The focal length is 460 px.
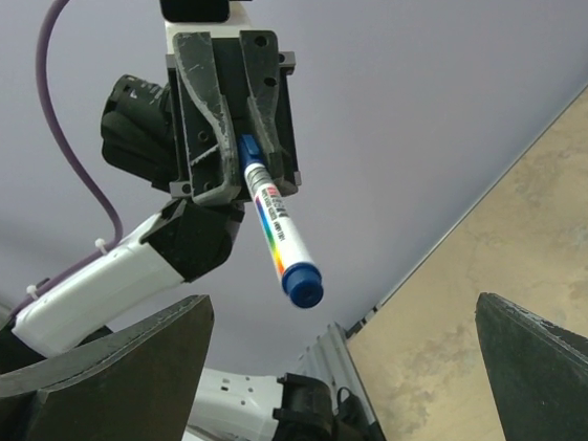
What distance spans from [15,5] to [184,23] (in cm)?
48.3

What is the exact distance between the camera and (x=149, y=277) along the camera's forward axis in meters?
0.422

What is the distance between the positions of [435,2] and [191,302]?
2.374 ft

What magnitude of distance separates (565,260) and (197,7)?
0.488 meters

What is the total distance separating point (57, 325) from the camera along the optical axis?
0.456 metres

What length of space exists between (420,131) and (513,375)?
27.78 inches

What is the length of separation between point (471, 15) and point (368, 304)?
0.532m

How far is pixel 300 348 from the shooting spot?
0.860 m

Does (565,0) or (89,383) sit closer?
(89,383)

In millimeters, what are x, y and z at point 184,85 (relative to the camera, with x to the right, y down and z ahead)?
(-59, -74, 260)

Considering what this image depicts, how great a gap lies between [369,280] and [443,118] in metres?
0.317

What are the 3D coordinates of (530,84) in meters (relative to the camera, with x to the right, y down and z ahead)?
(0.417, -0.241, 0.758)

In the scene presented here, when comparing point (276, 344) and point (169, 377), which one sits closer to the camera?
point (169, 377)

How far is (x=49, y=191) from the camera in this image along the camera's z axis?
72.3 centimetres

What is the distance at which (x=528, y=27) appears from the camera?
729mm

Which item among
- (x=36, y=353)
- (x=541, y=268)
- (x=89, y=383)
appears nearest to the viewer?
(x=89, y=383)

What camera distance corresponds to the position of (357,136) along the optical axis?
29.53 inches

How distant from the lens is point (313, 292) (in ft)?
0.366

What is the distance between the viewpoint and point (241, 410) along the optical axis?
1.674ft

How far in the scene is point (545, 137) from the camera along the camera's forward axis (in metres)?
0.710

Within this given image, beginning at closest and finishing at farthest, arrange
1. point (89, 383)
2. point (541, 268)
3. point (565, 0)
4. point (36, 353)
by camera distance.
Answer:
point (89, 383)
point (36, 353)
point (541, 268)
point (565, 0)

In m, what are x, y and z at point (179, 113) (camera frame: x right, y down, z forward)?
(-0.069, -0.066, 0.290)

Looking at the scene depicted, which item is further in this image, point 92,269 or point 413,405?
point 413,405
